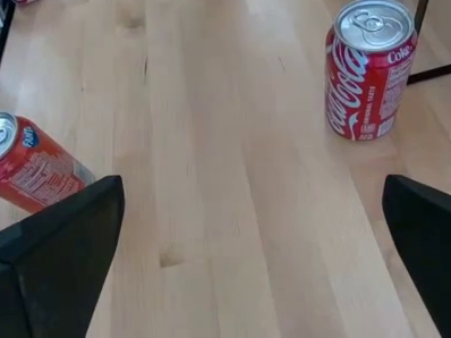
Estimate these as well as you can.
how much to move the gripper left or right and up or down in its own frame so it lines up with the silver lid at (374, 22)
right: 9.9cm, up: 3.8cm

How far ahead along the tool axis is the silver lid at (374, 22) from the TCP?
around 18.2cm

